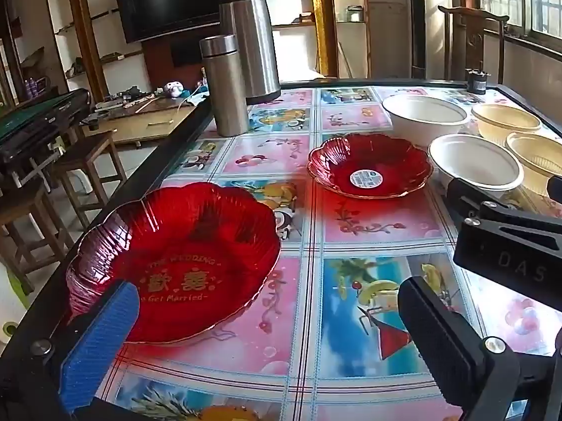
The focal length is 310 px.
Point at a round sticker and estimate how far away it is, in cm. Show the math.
Pixel: (366, 179)
Opposite edges: (349, 179), (382, 179)
Span in the image = 382 - 349 = 33 px
True span ~ 4.4 cm
Depth = focal length * true span / span in the image = 310 * 4.4 / 33 = 41.3 cm
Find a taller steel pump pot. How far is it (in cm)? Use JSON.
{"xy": [248, 37], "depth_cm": 64.4}
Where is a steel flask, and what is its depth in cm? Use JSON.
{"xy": [226, 85], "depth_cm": 52.0}
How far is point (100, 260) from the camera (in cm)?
27.0
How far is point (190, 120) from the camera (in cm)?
68.2
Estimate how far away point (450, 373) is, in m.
0.063
